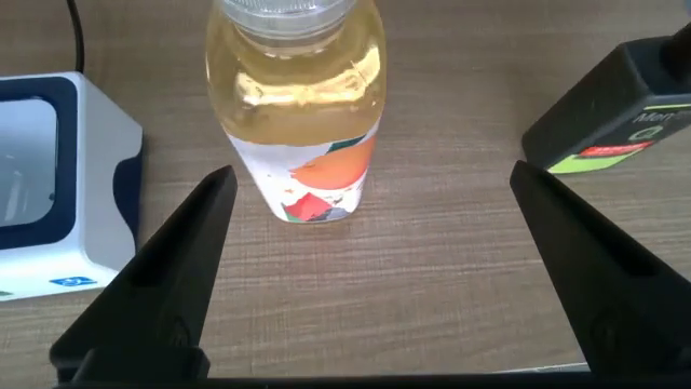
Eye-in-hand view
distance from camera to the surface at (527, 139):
0.26 m
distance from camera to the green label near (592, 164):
0.25 m
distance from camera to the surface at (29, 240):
0.18 m
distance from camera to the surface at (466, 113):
0.28 m
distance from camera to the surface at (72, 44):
0.28 m
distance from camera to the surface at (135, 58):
0.28 m
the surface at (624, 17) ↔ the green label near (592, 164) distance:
0.18 m
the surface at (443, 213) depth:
0.25 m
